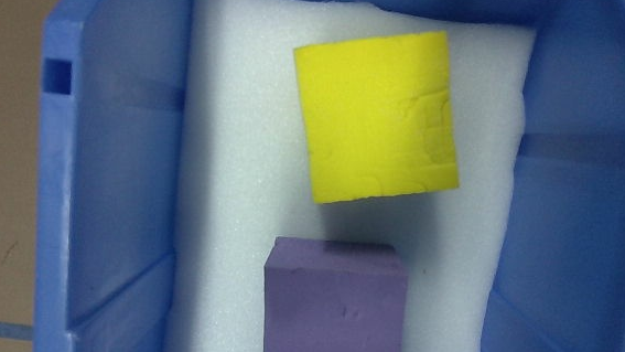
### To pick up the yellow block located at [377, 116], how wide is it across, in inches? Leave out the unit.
2.2

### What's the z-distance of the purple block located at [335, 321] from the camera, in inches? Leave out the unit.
8.3

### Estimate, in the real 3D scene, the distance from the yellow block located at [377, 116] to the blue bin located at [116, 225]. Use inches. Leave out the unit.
4.4

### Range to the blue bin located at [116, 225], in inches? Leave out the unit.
7.9

